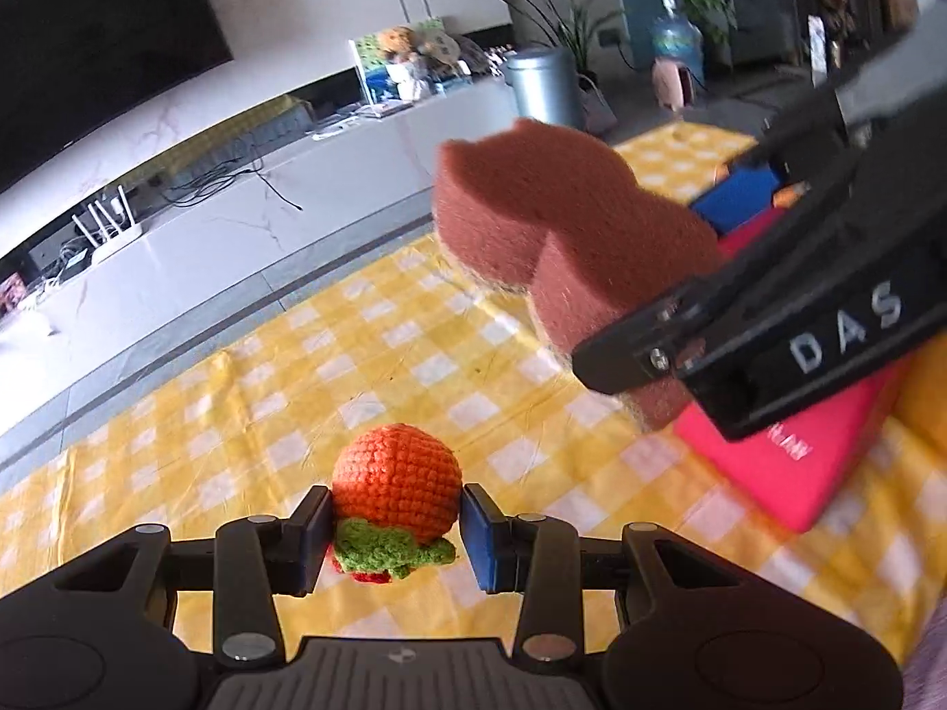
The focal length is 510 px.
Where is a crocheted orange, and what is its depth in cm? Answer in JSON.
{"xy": [396, 476], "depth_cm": 12.6}
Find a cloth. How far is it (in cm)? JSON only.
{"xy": [400, 343], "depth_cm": 42.6}
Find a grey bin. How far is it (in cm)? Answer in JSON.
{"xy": [541, 77], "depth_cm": 149.9}
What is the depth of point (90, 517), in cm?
37.8
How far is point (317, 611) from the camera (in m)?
0.266
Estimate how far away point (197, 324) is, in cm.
152.9
